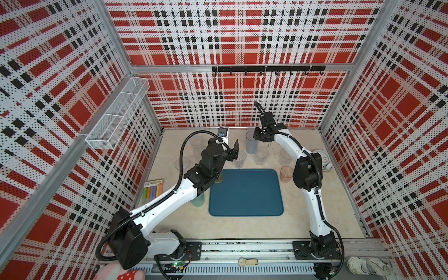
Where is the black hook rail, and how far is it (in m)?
(305, 68), 0.903 m
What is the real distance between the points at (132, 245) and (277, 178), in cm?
75.6
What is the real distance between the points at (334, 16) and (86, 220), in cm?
132.1
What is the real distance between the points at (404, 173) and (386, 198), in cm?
14.3
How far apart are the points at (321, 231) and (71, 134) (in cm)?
96.8
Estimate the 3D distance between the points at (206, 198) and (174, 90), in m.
0.663
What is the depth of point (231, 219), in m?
0.840
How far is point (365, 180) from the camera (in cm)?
86.8
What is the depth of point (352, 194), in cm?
96.0
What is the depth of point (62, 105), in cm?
56.7
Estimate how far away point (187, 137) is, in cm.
62.8
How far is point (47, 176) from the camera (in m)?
0.514
